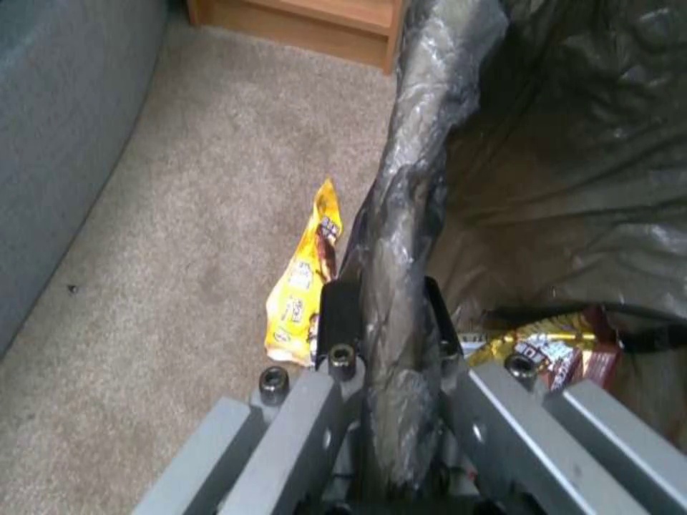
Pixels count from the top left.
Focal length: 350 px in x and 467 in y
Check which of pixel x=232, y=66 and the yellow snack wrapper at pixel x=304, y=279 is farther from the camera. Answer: pixel x=232, y=66
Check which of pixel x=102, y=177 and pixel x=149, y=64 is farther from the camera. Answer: pixel x=149, y=64
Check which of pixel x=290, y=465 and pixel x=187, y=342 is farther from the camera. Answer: pixel x=187, y=342
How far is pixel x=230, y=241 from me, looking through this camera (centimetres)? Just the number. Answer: 50.6
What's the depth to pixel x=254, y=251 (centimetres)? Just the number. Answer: 50.2
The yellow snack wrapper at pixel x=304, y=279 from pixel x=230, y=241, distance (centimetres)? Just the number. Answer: 12.4
